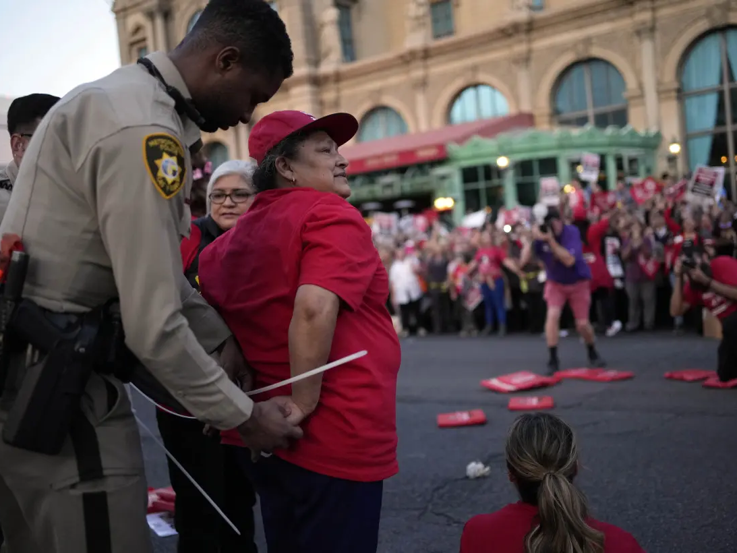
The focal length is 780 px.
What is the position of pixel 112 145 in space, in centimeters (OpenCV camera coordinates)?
(-61, -31, 188)

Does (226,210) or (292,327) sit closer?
(292,327)

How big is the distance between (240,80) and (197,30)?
0.63ft

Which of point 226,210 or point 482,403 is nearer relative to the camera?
point 226,210

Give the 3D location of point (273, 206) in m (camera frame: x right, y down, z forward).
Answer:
(-0.29, -0.22, 2.40)

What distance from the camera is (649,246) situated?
12208 millimetres

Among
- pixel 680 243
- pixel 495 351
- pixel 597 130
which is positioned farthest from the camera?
pixel 597 130

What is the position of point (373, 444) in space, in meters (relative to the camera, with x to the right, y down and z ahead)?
(0.01, 0.49, 2.30)

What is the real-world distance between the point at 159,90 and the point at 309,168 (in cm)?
56

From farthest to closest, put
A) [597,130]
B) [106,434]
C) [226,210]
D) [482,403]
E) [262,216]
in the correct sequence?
[597,130]
[482,403]
[226,210]
[262,216]
[106,434]

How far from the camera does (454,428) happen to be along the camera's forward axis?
6.59 meters

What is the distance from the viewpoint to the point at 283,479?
93.6 inches

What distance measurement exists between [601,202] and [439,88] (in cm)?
1642

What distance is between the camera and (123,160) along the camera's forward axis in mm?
1870

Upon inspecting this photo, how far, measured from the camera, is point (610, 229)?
13.0 metres

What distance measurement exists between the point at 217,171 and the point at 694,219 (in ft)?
31.6

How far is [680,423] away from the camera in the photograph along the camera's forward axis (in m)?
6.11

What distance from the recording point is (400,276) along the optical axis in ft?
52.1

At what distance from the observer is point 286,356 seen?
2379mm

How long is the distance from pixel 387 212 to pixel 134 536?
28.0 m

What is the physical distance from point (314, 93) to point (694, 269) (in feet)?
92.6

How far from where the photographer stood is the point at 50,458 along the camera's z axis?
6.60 feet

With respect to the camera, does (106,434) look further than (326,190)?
No
